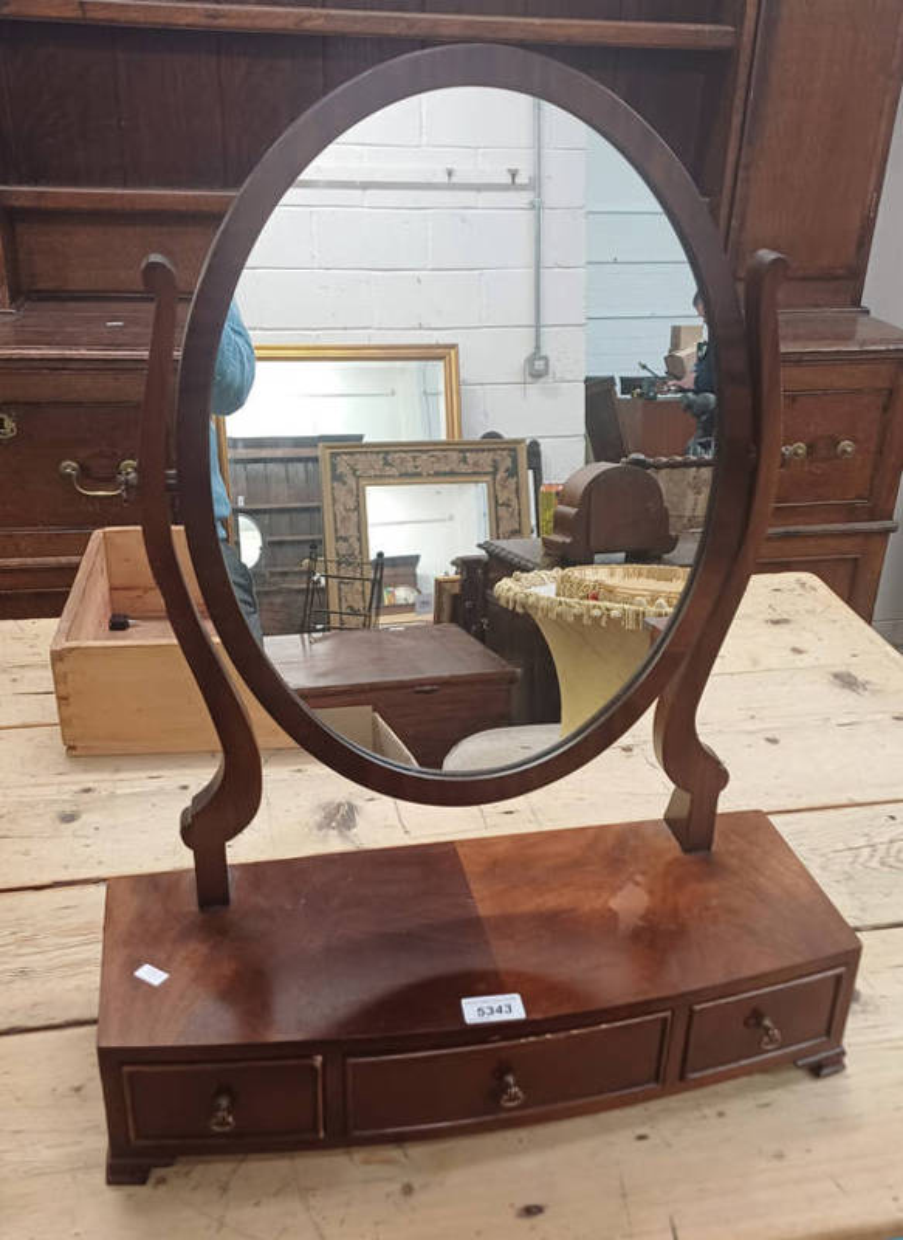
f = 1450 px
How far is the mirror glass at [463, 427] from where the picture was taken? [mm]
The camera sees the mirror glass at [463, 427] at a depth of 807 mm.
Assess if the spot at pixel [567, 613] is at a larger distance from the camera than the spot at pixel [829, 741].
No
how far away is the spot at pixel [668, 730] from the camera in this shot
[mm]
The spot at pixel [668, 730] sits 808 mm from the camera.
how far away is the spot at pixel [296, 276] from the camera in this shot
[mm]
From the viewpoint of this photo, the spot at pixel [296, 276] is 735 mm away.
